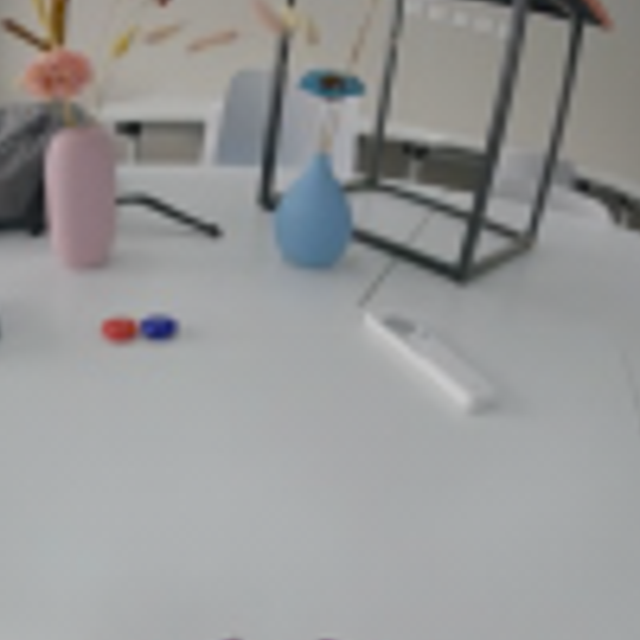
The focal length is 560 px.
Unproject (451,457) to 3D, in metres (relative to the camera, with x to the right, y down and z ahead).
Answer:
(0.092, 0.092, 0.373)

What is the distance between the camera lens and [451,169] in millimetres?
2853

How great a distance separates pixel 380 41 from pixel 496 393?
253.1 cm

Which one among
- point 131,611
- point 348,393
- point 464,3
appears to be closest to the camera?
point 131,611

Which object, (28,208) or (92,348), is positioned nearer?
(92,348)

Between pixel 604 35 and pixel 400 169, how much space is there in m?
1.562

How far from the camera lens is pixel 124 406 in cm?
37.0

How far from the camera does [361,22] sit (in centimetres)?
246.3

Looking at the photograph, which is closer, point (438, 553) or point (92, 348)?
point (438, 553)

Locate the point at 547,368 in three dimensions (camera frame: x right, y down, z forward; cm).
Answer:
(22.6, 3.9, 52.5)

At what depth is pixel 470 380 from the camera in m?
0.444

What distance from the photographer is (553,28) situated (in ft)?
8.284

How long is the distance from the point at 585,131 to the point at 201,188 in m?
2.695

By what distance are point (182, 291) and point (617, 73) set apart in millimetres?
3169

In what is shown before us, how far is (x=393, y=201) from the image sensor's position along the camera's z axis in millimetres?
1025

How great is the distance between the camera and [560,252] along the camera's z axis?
961mm

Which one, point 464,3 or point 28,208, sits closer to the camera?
point 28,208

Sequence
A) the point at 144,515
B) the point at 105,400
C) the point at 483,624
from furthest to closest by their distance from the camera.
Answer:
the point at 105,400, the point at 144,515, the point at 483,624

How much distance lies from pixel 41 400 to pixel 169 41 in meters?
2.531

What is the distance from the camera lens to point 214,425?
0.366 m

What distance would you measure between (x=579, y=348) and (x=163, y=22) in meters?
2.510

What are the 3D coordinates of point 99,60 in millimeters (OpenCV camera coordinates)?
(-1021, -1320, 2369)

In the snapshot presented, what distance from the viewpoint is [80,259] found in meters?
0.568
